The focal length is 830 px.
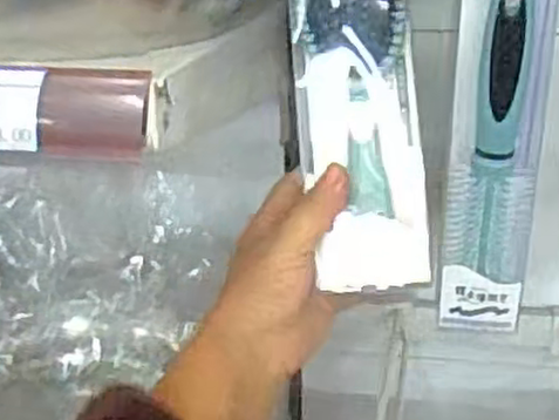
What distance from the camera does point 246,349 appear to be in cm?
45.4

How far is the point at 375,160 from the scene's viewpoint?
0.515m

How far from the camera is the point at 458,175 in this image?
0.463 metres

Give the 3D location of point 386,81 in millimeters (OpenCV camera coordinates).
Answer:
(67, -80, 515)

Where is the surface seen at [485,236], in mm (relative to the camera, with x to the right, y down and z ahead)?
(116, 15, 465)

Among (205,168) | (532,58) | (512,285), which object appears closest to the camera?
(532,58)

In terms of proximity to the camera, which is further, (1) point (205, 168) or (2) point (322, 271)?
(1) point (205, 168)

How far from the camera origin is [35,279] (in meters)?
0.599

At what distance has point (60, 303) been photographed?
59.9 centimetres

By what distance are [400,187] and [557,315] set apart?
253 millimetres

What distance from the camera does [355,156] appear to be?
0.513 meters

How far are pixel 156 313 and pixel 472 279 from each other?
24.1cm

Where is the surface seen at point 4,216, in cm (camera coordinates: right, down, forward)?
(-19.2, 0.4, 58.7)

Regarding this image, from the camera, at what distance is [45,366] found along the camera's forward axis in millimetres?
601

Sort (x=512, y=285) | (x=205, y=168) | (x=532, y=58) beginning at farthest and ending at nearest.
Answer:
(x=205, y=168)
(x=512, y=285)
(x=532, y=58)

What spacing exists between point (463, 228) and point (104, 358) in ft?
0.917

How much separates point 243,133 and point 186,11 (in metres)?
0.145

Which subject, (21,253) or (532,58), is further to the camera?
(21,253)

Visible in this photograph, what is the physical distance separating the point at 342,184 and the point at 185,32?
12.4cm

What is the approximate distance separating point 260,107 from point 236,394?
0.225 metres

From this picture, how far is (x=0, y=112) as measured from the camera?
14.20 inches

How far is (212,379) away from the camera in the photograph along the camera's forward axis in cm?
44.4
